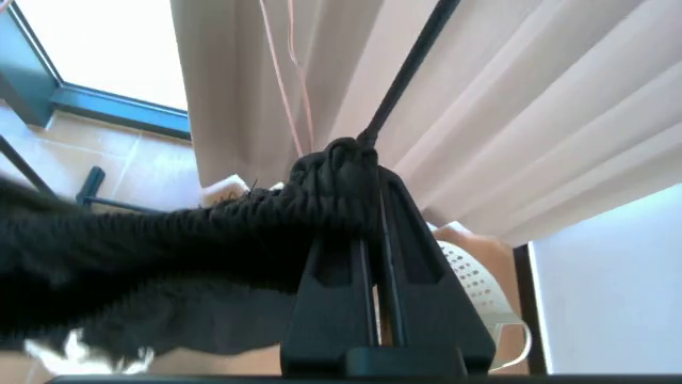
Which is farther from the spot the photo was taken from, the point at (484,296) or the point at (199,61)?
A: the point at (199,61) B: the point at (484,296)
B
which is deeper the point at (504,132) or the point at (651,77)
A: the point at (651,77) B: the point at (504,132)
B
How far away does the point at (614,322) sit from the point where this was shot?
A: 3.499 m B: 1.977 m C: 1.117 m
C
How far are the point at (200,89) and the point at (614,322) from each other?
A: 0.614 m B: 0.939 m C: 1.437 m
C
The point at (614,154) is how far from the camera?
A: 0.531 m B: 1.663 m C: 0.940 m D: 0.300 m
C
camera to the point at (200,89) distance pls
A: 0.492 m B: 0.877 m C: 1.565 m D: 0.276 m
B
